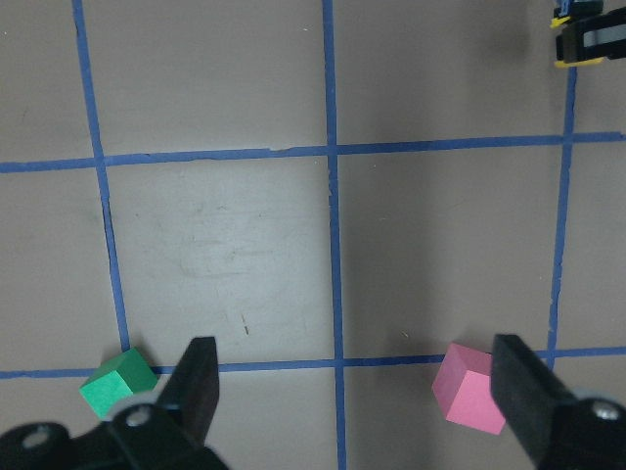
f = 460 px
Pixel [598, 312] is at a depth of fifty-one centimetres.
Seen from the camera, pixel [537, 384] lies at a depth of eleven centimetres.
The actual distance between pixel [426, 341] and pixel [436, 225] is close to thirteen centimetres.
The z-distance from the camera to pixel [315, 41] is forty-four centimetres.
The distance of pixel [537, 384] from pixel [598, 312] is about forty-seven centimetres.
